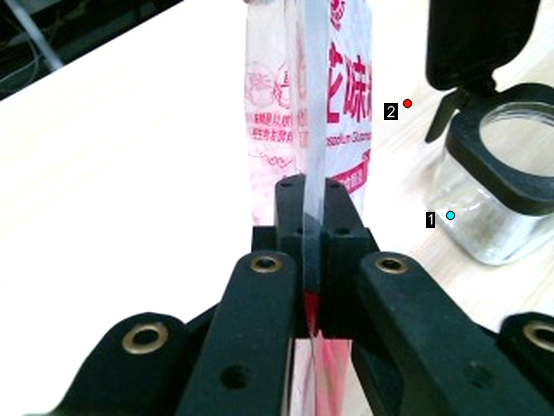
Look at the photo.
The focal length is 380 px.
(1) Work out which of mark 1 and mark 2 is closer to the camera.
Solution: Mark 1
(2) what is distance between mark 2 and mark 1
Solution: 136 mm
